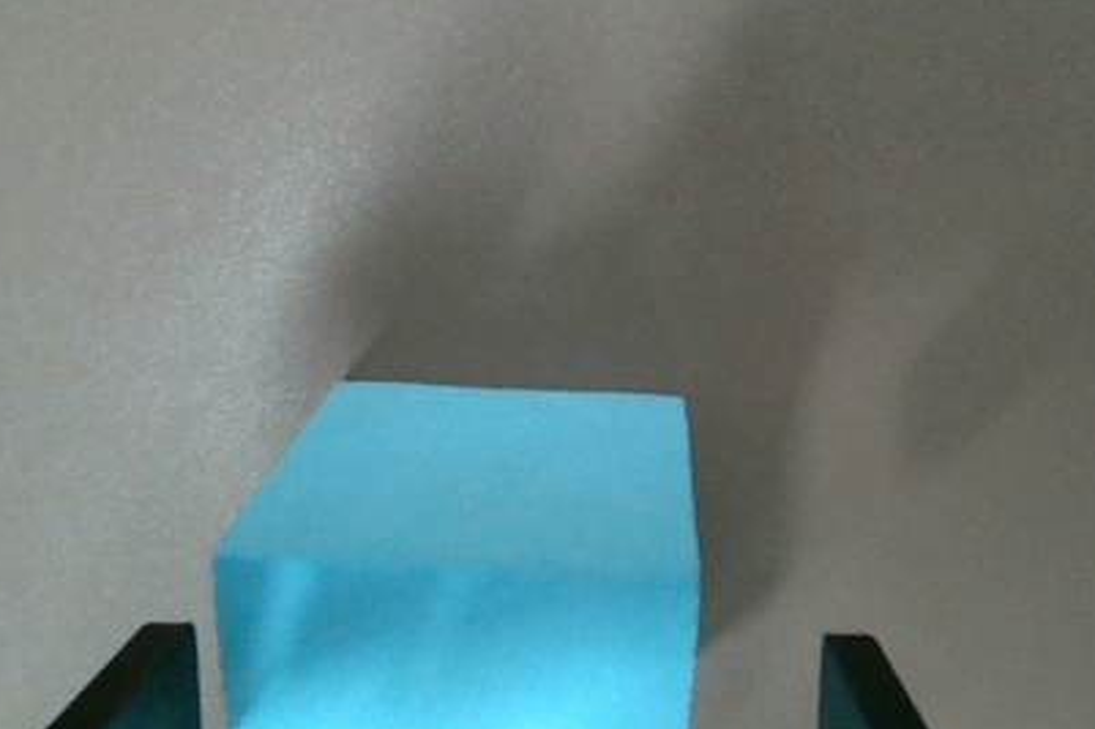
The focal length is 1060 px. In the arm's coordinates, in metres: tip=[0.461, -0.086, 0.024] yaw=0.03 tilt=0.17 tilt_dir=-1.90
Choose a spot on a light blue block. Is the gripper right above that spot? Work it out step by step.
Light blue block: pixel (460, 673)
Spot straight below the gripper: (510, 687)
Offset right in the picture ≈ -0.002 m
Offset up in the picture ≈ 0.021 m
Picture right, in the arm's axes = (cos(yaw), sin(yaw)) = (cos(0.03), sin(0.03)) = (1.000, 0.030)
Picture up, in the arm's axes = (-sin(yaw), cos(yaw)) = (-0.030, 1.000)
Move = offset right × picture right + offset up × picture up = -0.002 × (1.000, 0.030) + 0.021 × (-0.030, 1.000) = (-0.003, 0.021) m
Target = tip + move = (0.461, -0.086) + (-0.003, 0.021) = (0.458, -0.065) m
Distance to move = √((-0.003)² + 0.021²) = 0.021 m
Lined up (within 0.02 m)? 0.021 ≥ 0.02, so no
